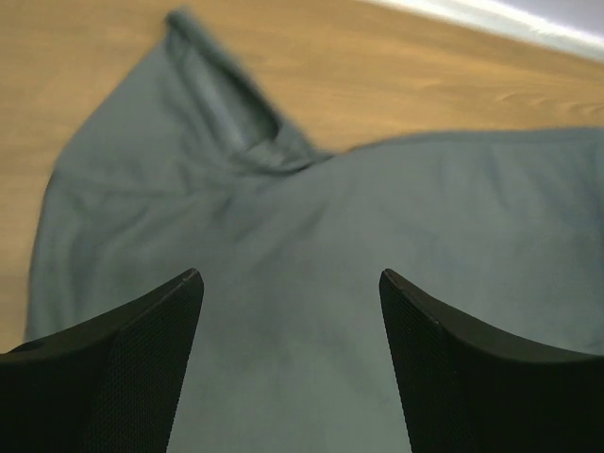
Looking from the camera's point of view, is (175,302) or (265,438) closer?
(175,302)

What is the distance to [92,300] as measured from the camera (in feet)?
0.808

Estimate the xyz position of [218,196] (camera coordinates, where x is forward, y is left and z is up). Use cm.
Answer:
(27.6, 6.4, 2.6)

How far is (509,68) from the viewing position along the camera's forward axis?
37.6cm

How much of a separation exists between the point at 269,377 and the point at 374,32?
0.999ft

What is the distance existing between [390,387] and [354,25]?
0.316 m

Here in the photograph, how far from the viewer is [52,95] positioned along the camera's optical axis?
0.795 ft

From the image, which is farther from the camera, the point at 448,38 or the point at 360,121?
the point at 448,38

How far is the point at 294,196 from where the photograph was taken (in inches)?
11.63

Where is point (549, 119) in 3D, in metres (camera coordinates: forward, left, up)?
(0.392, -0.263, 0.120)

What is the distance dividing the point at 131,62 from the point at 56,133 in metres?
0.071

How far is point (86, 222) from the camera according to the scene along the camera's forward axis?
0.247 meters

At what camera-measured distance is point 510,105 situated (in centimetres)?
37.5

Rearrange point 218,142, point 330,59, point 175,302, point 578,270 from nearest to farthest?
point 175,302
point 218,142
point 330,59
point 578,270

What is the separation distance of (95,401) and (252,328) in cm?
21.0

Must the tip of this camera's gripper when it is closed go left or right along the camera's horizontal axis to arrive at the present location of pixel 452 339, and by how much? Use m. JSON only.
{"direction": "right", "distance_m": 0.038}

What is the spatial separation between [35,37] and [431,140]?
0.314 m

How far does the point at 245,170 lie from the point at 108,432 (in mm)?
222

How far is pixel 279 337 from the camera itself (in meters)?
0.288

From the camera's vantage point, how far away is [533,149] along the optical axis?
383mm

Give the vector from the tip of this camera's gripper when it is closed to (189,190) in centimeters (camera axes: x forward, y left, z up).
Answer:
(12.0, 7.8, 4.8)

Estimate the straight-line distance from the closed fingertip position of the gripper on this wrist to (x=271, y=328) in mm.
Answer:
149

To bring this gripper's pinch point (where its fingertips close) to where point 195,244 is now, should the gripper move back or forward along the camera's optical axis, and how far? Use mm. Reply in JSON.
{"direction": "forward", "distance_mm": 120}

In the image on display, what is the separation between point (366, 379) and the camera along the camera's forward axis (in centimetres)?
31.1

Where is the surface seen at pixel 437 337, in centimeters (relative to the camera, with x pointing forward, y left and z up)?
(8.6, -3.1, -2.5)

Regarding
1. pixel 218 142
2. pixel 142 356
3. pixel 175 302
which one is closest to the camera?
pixel 142 356
